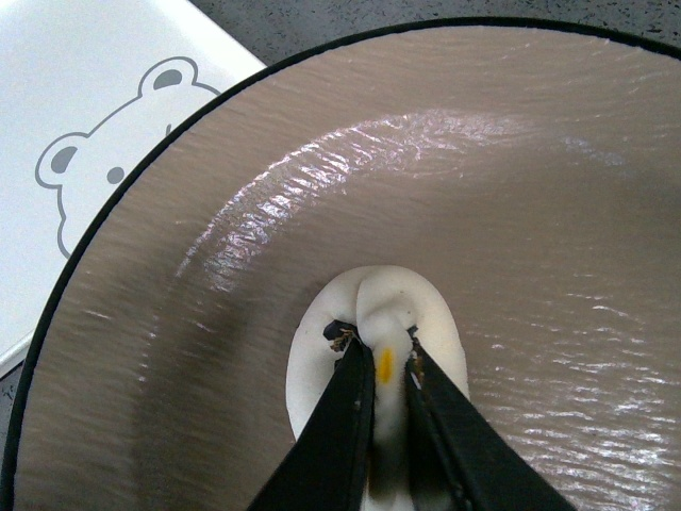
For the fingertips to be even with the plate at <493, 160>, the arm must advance 6 cm.
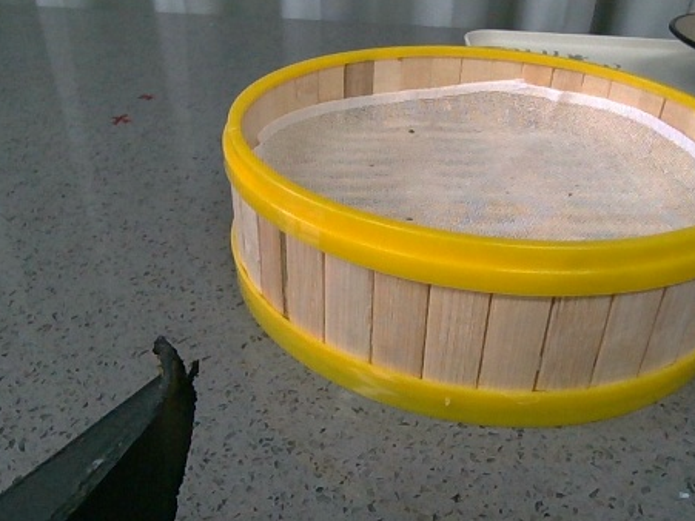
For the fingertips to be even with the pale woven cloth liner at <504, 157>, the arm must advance 22 cm.
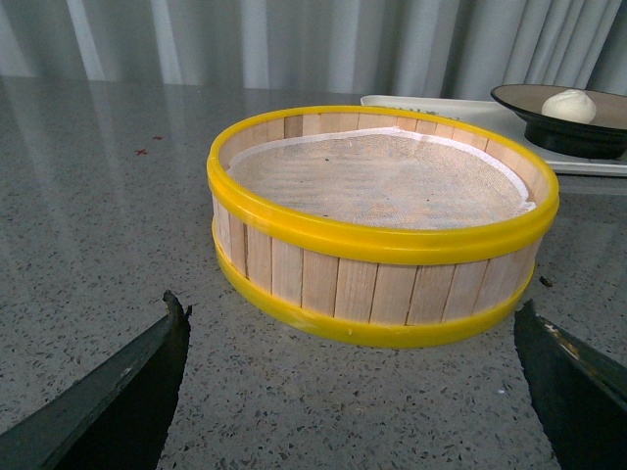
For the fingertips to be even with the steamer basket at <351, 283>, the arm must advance 7 cm.
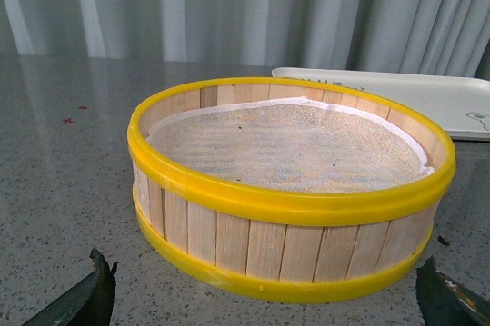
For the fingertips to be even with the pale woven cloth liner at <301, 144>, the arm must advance 22 cm.
